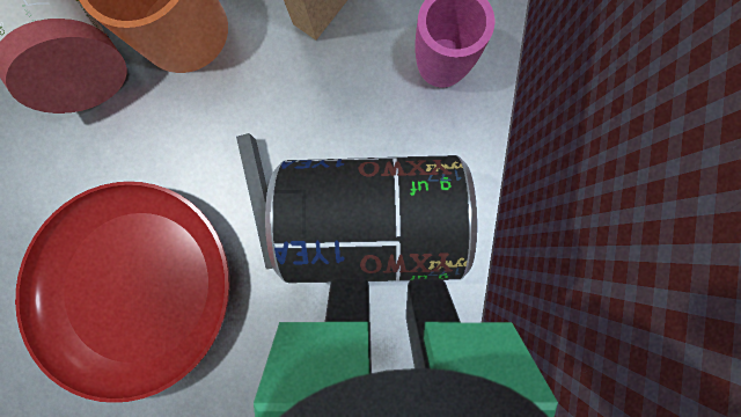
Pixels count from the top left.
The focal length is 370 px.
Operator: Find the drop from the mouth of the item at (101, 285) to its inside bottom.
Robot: approximately 1.5cm
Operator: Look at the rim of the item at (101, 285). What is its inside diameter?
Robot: approximately 13.8cm
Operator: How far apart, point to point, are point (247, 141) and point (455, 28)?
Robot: approximately 16.3cm
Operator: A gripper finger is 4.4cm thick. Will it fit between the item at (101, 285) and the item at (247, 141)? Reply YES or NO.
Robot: NO
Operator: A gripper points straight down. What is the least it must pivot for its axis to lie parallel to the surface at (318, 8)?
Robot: approximately 0 degrees
